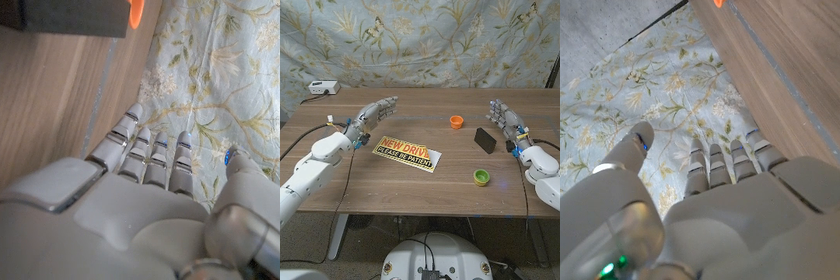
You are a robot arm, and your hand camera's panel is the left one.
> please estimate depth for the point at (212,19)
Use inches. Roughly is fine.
19 in
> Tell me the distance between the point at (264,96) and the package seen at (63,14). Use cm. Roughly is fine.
57 cm
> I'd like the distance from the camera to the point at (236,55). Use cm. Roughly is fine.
47 cm
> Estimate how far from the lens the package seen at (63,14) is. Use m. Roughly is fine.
0.07 m
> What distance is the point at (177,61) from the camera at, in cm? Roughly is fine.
52 cm
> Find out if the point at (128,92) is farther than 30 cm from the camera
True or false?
true
